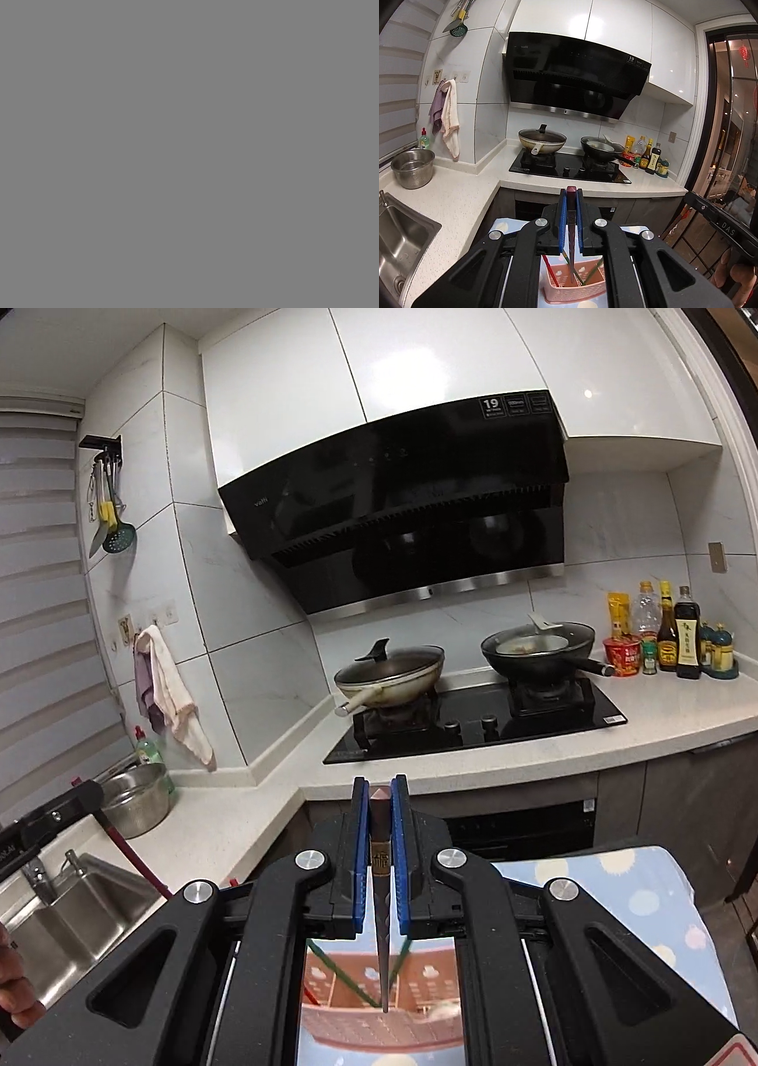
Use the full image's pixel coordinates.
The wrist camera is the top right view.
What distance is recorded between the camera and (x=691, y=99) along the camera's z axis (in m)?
0.871

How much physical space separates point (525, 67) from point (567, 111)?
1.599ft

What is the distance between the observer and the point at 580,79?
850 millimetres

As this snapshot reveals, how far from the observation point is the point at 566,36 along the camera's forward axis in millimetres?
653

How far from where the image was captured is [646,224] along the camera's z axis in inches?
37.37

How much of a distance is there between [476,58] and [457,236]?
728mm

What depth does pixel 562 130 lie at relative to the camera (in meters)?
1.254

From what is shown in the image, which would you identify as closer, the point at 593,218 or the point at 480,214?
the point at 593,218

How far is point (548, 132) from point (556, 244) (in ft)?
3.172

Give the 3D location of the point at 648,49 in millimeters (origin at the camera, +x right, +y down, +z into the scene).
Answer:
(529, -701, 726)

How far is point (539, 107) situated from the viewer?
112.6 centimetres

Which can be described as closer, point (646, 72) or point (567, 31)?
point (567, 31)

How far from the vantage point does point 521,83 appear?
0.946 m

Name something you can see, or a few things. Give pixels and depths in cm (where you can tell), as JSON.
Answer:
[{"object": "steel sink", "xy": [401, 240]}, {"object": "steel bowl", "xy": [413, 168]}, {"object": "dark chopstick", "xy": [571, 230], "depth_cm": 11.8}, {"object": "white worktop", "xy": [455, 203], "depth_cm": 44.5}, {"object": "black hob", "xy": [571, 169], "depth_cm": 96.7}, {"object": "pink basket", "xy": [576, 286]}]

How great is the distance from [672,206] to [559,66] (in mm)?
1296

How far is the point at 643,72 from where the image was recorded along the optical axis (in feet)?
2.548

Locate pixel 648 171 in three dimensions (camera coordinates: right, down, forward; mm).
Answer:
(675, 145, 1162)

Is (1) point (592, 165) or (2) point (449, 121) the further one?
(1) point (592, 165)
